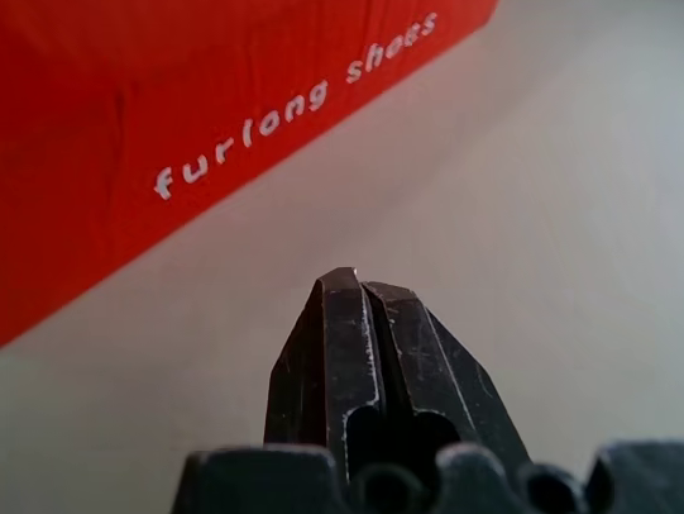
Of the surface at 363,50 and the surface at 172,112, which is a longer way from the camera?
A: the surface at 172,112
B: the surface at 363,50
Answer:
B
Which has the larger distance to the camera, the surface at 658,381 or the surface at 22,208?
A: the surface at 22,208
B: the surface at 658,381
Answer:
B
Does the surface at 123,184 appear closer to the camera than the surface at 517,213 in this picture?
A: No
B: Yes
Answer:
B
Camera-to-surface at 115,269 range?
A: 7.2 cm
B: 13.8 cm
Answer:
B
